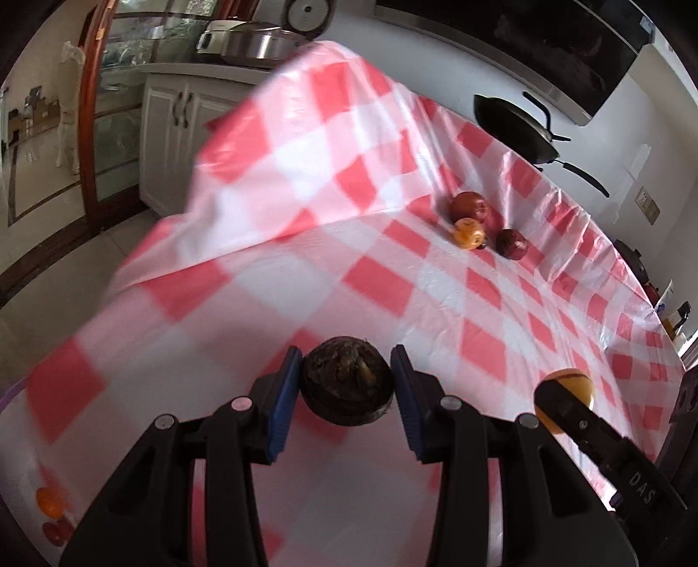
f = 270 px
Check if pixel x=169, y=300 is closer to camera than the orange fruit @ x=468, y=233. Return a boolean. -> true
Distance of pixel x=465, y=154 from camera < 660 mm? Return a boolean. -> true
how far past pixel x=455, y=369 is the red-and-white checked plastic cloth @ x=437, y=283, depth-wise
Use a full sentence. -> From the viewpoint, the red-and-white checked plastic cloth @ x=437, y=283 is farther than pixel x=455, y=369 by approximately 76 mm.
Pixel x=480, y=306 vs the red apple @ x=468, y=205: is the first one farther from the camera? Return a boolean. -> false
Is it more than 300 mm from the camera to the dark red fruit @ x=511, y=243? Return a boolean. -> true
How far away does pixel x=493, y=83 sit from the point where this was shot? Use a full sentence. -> The depth at pixel x=493, y=83 is 678 mm.
